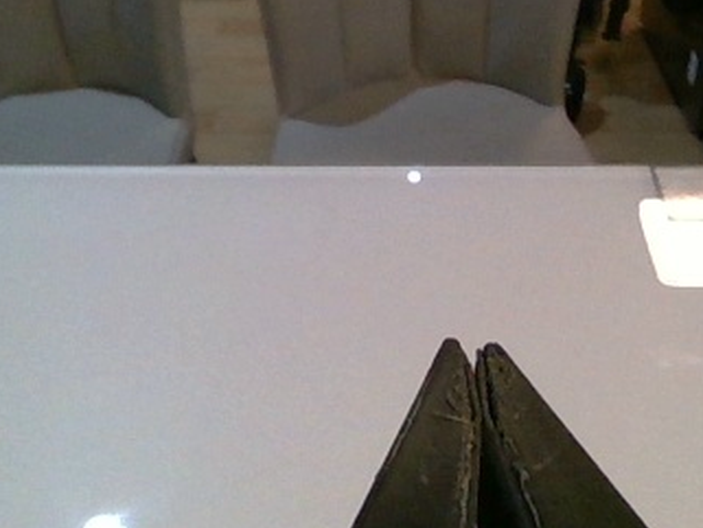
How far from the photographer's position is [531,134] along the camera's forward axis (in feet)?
3.934

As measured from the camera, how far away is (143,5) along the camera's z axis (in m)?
1.172

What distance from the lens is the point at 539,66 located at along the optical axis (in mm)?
1169

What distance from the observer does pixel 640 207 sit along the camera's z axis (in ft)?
2.306

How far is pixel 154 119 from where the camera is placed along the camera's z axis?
4.294 ft

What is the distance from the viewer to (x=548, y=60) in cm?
115.6

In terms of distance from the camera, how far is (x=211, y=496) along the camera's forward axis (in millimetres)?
520

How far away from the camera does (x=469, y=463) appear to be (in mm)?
81

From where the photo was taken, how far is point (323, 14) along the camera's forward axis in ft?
3.719
